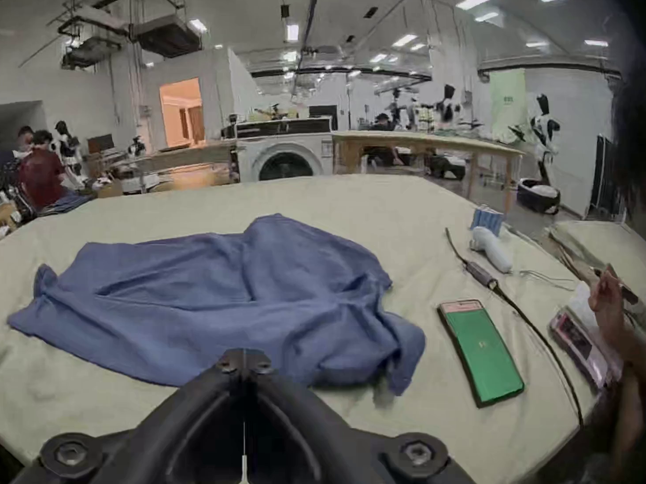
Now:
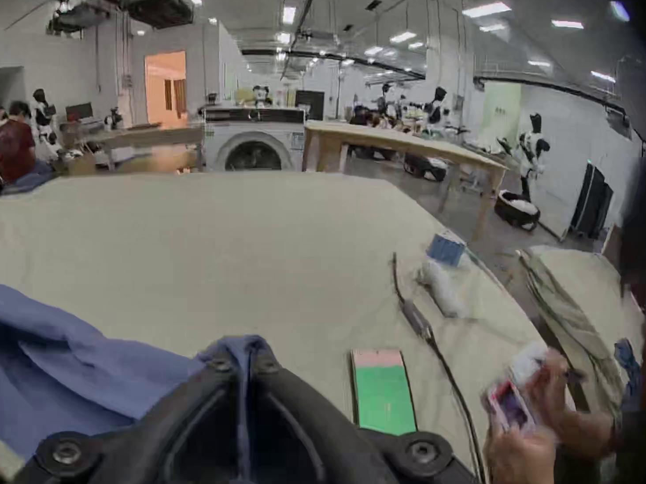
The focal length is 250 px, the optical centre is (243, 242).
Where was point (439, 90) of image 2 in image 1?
[448, 88]
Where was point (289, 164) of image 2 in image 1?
[320, 172]
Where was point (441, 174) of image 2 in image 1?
[461, 171]
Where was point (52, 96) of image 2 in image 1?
[74, 128]
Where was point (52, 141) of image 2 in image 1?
[78, 172]
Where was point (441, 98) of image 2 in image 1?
[450, 95]
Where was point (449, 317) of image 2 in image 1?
[506, 272]
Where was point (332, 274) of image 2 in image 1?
[397, 248]
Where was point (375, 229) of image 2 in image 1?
[421, 213]
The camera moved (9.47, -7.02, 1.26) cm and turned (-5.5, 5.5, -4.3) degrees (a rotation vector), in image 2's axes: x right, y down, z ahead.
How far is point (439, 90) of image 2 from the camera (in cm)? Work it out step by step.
Same point in image 1: (448, 88)
Lens distortion: too large to triangulate
Depth by eye ~ 267.2 cm
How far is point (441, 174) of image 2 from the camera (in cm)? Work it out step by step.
Same point in image 1: (461, 171)
Lens distortion: too large to triangulate
Depth by eye ~ 322.0 cm
